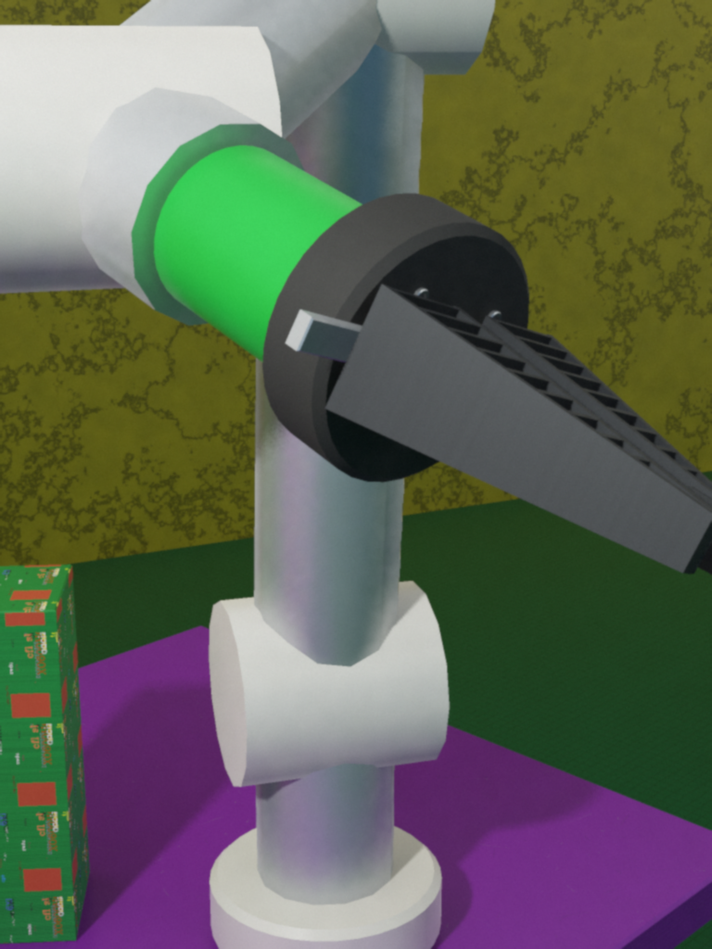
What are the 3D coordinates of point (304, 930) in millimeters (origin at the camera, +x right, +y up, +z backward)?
(-26, -228, -732)

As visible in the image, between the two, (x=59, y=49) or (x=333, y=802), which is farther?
(x=333, y=802)

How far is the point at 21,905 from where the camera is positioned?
0.773 m

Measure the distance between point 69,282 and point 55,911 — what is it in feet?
1.293

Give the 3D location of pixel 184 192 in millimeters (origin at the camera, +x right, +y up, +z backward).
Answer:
(-55, 90, -468)

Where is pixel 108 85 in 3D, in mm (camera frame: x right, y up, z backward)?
(-84, 132, -496)

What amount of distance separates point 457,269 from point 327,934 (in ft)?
1.407

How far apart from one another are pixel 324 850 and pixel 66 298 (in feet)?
8.656

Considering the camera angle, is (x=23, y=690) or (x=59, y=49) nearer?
(x=59, y=49)

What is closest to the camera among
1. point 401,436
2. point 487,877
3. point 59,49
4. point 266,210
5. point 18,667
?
point 401,436

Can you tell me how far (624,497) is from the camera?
0.360 m

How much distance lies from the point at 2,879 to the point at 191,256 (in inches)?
17.21

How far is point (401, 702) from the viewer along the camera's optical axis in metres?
0.720

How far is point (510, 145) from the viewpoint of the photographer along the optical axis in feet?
11.879

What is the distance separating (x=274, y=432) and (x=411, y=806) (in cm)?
34.3

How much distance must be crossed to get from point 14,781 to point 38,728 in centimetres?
3.3

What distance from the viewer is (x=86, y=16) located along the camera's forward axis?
3.108m

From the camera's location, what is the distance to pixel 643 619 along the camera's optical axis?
10.034ft

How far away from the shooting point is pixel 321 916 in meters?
0.743

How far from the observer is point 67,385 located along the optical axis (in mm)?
3290

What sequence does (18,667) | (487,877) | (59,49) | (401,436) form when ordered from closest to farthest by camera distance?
(401,436) → (59,49) → (18,667) → (487,877)

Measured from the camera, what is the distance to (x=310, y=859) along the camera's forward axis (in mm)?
746

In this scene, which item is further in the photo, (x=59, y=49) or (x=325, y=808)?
(x=325, y=808)
